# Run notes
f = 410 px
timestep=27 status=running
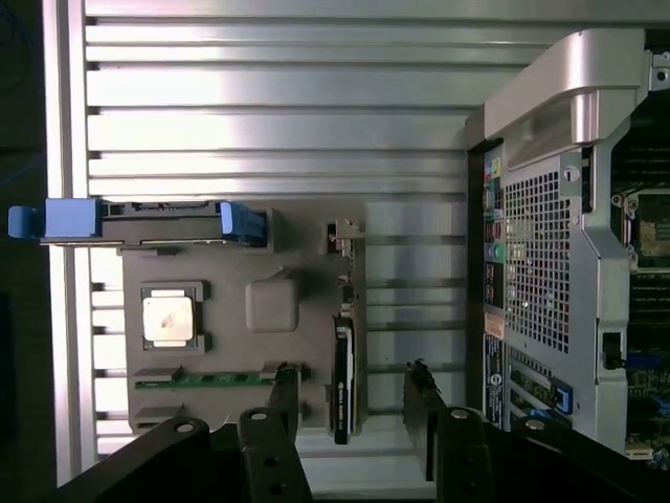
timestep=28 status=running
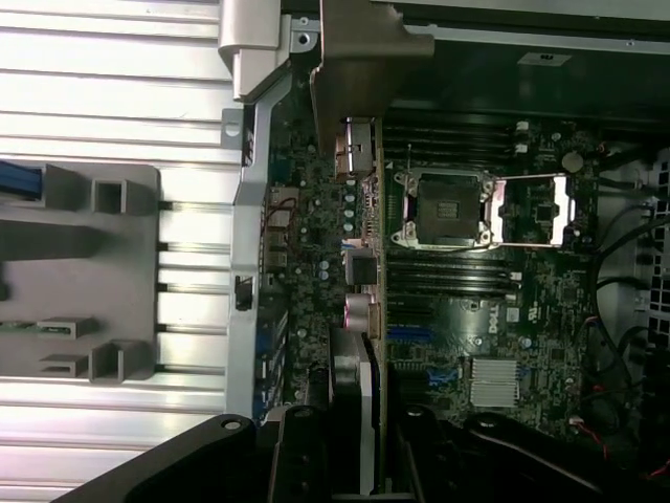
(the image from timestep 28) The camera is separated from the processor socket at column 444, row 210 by 37.9 centimeters.
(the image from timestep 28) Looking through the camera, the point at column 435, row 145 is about 37.8 centimeters away.
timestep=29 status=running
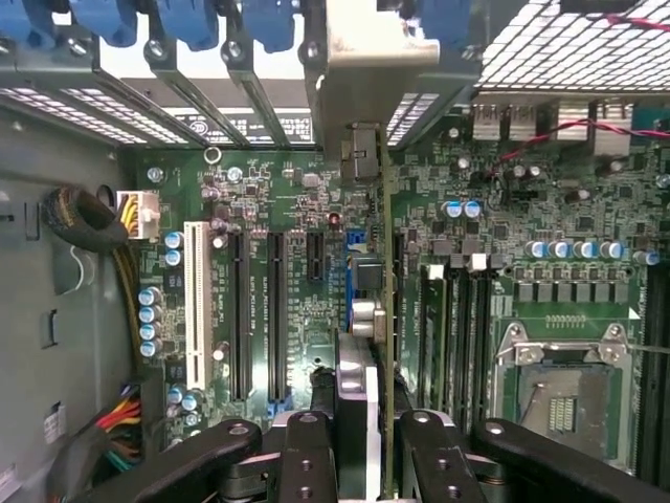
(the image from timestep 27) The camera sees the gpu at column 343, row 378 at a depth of 30.3 centimeters.
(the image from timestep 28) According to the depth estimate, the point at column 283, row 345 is 36.2 centimeters from the camera.
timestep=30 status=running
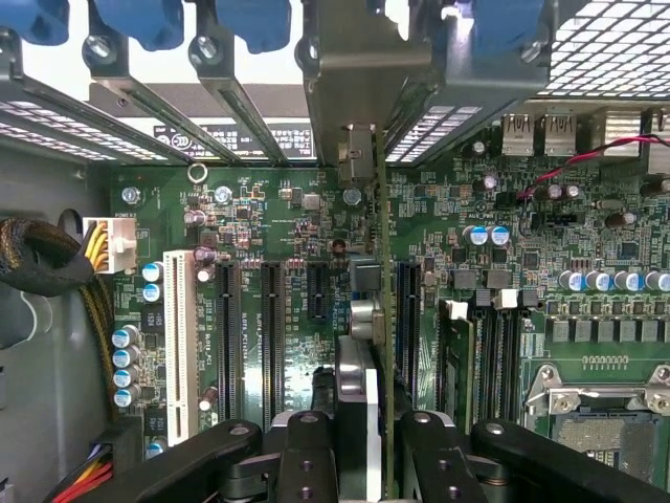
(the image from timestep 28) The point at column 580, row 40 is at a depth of 23.4 centimeters.
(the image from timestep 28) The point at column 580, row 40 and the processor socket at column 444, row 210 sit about 17.1 centimeters from each other.
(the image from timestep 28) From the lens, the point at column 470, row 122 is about 37.7 centimeters away.
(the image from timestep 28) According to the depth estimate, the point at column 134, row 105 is 39.3 centimeters from the camera.
